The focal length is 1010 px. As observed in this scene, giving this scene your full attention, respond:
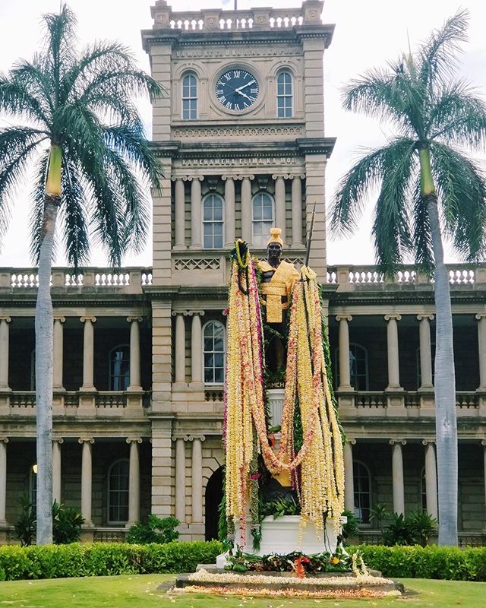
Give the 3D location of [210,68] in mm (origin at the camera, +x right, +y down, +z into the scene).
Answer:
(-1109, -8105, 34562)

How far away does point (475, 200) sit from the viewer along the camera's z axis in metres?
24.3

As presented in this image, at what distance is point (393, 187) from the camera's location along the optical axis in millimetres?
24125

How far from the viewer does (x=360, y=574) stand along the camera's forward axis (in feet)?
48.2

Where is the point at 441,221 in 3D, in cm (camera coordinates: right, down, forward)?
(489, -203, 2477)

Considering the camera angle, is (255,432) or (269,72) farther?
(269,72)

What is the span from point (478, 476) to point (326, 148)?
1210 centimetres

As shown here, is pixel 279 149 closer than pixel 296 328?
No

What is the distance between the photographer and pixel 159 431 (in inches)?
1254

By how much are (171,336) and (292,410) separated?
17083 mm

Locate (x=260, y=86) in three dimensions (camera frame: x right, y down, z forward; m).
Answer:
(0.61, -7.43, 34.34)

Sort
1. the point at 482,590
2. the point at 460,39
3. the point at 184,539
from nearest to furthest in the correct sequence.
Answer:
the point at 482,590 < the point at 460,39 < the point at 184,539

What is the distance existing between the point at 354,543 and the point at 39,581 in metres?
16.7

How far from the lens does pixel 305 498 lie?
1513 centimetres

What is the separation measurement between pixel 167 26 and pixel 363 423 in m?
15.0

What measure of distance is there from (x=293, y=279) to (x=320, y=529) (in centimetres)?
400

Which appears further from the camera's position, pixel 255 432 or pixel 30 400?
pixel 30 400

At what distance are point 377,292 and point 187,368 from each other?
264 inches

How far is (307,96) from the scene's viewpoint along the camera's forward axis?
33906 mm

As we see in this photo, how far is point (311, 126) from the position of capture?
1324 inches

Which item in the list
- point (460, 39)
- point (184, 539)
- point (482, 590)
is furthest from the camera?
point (184, 539)

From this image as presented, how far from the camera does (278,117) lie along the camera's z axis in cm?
3397

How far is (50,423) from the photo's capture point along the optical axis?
2250cm
